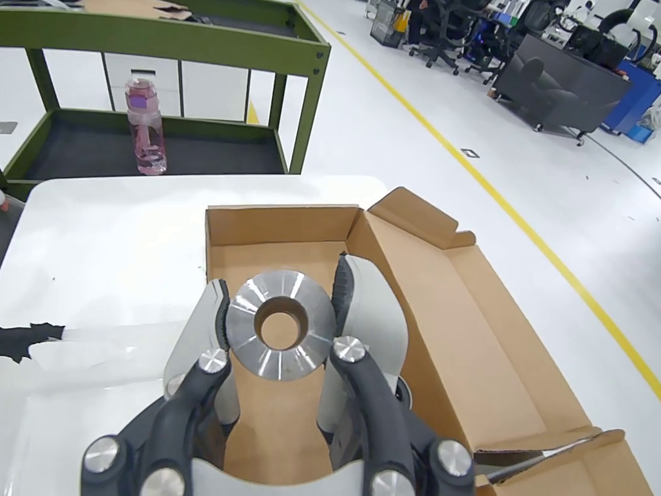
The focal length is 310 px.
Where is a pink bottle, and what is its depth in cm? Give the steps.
Pixel: (145, 127)
Edges: (131, 128), (162, 124)
Size in pixels = √((162 − 131)² + (128 − 124)²) = 31 px
True size ≈ 7.6 cm
Distance from the camera = focal length × true size / size in pixels = 310 × 7.6 / 31 = 76.0 cm
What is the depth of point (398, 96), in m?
2.599
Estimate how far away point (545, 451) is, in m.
0.232
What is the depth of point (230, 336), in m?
0.109
